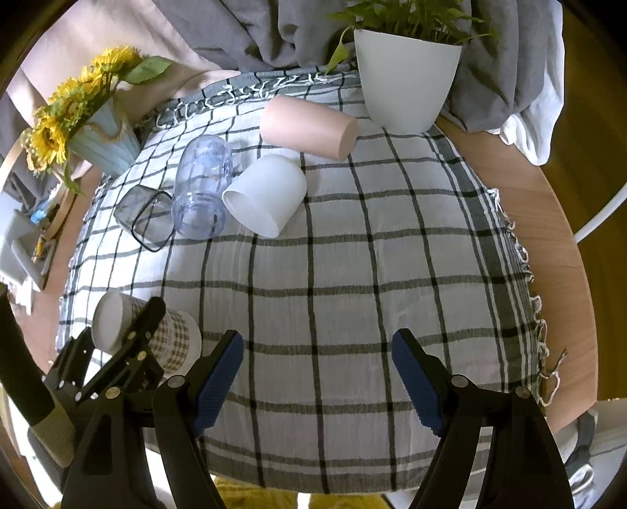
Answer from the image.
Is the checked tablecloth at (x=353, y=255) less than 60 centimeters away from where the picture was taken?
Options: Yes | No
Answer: Yes
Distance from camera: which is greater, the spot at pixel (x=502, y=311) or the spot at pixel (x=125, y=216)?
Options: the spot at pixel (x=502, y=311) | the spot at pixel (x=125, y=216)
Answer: the spot at pixel (x=125, y=216)
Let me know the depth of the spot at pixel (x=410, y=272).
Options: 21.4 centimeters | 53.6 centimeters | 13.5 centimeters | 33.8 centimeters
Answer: 21.4 centimeters
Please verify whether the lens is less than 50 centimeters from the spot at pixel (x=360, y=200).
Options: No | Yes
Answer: Yes
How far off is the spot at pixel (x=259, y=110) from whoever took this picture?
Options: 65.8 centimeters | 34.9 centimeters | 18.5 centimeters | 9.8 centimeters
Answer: 34.9 centimeters
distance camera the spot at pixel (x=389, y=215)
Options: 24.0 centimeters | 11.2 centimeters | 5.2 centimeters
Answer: 24.0 centimeters
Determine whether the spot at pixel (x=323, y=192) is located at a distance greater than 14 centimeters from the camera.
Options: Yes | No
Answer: Yes
